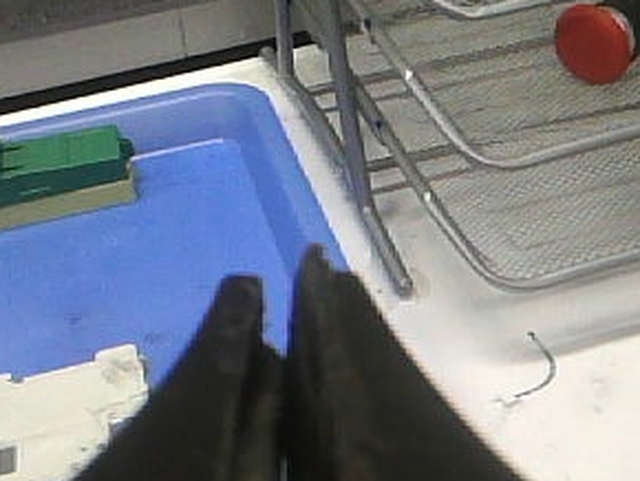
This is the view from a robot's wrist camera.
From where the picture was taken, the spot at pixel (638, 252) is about 48.2cm away.
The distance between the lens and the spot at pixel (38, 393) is 44.4cm.
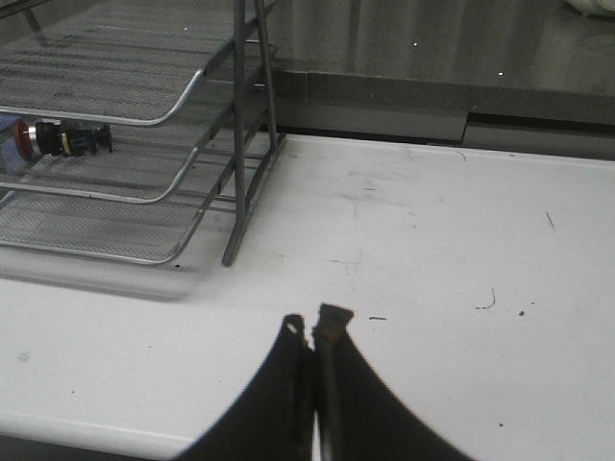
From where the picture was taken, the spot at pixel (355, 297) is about 43.8cm away.
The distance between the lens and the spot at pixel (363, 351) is 38.8cm.
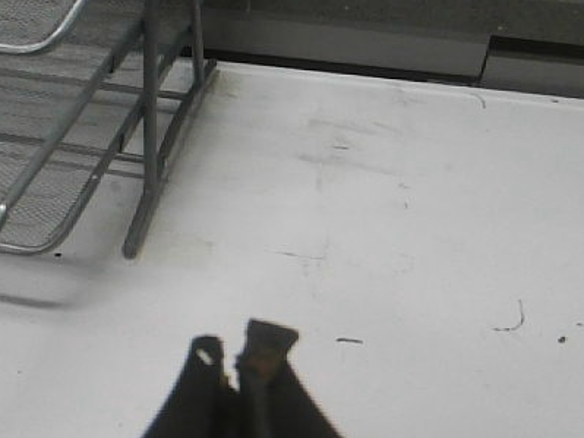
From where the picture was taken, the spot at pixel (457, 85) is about 70.2cm away.
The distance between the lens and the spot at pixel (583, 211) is 56.4cm.
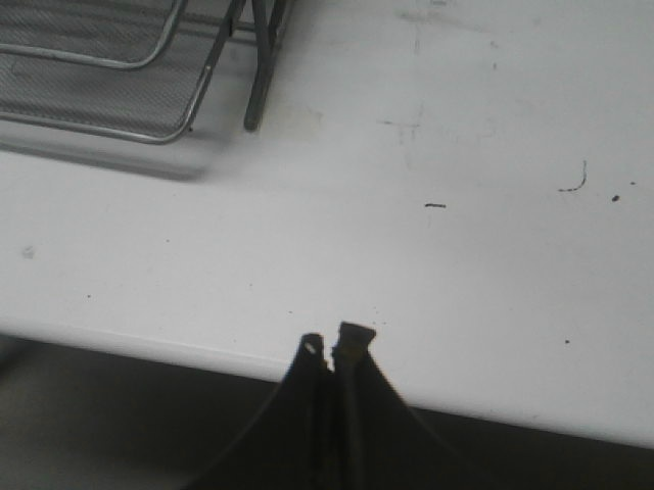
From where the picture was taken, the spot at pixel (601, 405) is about 30.0cm away.
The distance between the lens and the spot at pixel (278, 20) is 42.5cm.
